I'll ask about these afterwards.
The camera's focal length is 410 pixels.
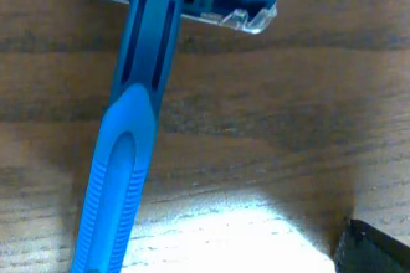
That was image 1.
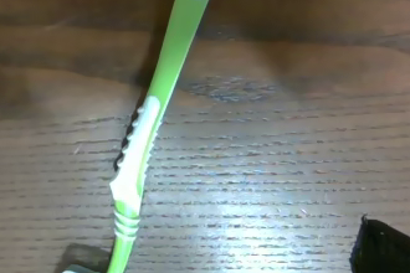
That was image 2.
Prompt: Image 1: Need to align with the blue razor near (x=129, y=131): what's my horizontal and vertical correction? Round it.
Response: 0 cm left and 4 cm up

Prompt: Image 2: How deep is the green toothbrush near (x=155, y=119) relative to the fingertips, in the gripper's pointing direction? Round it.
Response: 4 cm

